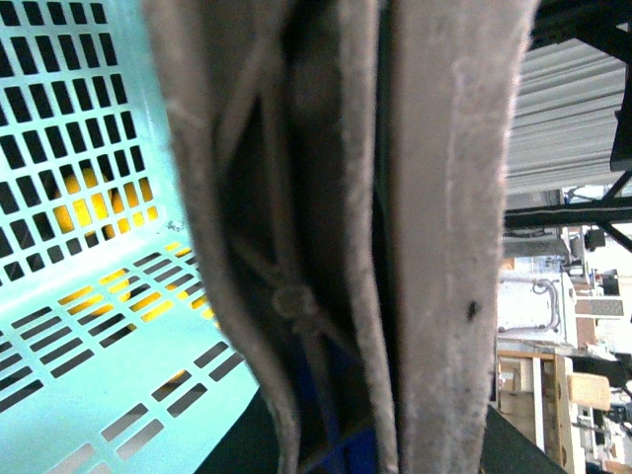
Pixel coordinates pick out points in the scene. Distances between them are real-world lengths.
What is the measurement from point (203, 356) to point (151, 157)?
17.0 centimetres

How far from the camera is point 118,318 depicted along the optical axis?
308 millimetres

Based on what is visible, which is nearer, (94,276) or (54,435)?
(54,435)

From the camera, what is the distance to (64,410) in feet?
0.724

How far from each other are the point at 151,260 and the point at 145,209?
0.143 feet

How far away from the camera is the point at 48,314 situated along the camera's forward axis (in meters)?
0.275

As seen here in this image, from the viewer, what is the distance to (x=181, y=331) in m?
0.272

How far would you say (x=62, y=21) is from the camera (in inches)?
10.02

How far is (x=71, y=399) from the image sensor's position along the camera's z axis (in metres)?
0.226

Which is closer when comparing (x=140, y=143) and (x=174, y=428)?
(x=174, y=428)

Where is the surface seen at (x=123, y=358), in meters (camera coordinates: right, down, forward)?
(-0.123, 0.075, 0.251)

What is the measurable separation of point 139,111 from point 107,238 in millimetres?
107

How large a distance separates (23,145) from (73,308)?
0.377 ft

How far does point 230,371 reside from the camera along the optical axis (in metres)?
0.251

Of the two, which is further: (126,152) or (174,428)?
(126,152)

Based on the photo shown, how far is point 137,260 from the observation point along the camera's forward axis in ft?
1.065

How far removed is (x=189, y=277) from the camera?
1.043 feet

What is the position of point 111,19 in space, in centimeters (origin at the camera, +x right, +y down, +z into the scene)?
(-14.1, -15.4, 26.9)

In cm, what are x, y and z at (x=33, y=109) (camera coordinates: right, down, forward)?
(-17.7, -8.4, 24.5)

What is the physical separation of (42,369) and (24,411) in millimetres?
26

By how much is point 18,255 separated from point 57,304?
4.3cm
